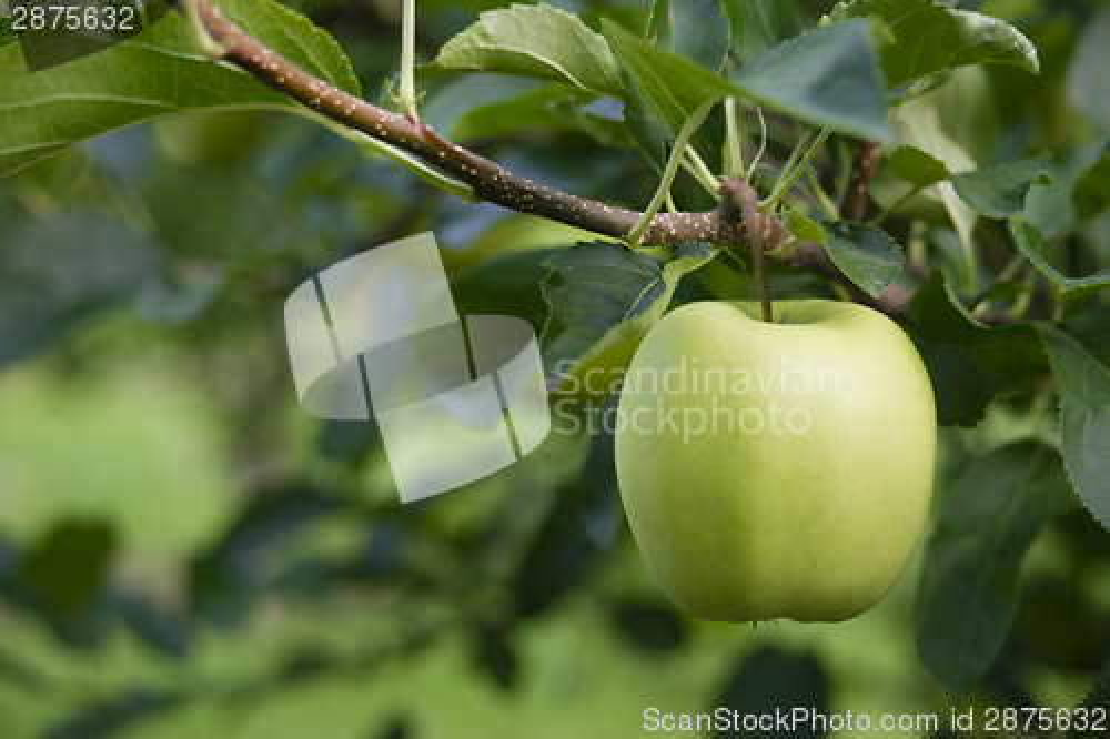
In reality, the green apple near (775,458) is 7.5 centimetres wide.
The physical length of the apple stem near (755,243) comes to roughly 3.5 centimetres.
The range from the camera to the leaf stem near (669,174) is 39.0 centimetres.
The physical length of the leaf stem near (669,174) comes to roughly 3.7 centimetres.
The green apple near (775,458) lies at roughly 39.3 centimetres from the camera.
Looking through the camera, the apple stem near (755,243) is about 40.3 centimetres away.
